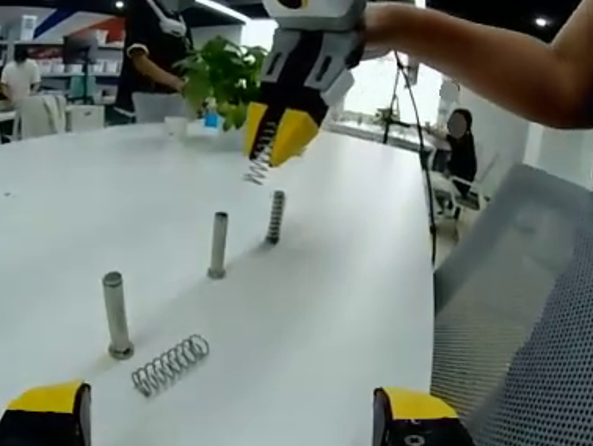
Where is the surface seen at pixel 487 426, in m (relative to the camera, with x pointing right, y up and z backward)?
(0.142, -0.137, -0.174)

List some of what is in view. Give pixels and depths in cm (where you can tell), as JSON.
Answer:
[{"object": "loose spring", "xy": [170, 365], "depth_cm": 18.1}, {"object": "mesh chair", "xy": [560, 333]}]

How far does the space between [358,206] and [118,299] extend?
0.470 metres

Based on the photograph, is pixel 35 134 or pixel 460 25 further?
pixel 35 134

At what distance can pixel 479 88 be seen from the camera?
0.314 meters

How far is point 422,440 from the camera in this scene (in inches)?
2.87

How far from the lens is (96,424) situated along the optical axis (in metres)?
0.126

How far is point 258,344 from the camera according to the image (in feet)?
0.717

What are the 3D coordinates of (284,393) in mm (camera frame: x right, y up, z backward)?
(-4, -102, -181)

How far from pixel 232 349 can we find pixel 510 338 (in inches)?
8.92

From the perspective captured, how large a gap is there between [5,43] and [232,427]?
541.4cm

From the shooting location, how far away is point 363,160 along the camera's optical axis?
3.633ft

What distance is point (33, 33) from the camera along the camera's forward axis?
3.116 m

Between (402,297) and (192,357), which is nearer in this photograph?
(192,357)

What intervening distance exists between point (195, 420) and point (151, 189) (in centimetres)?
41.5

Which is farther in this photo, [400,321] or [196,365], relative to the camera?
[400,321]

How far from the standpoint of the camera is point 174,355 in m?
0.190

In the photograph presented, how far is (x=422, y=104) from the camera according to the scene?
4.039 metres
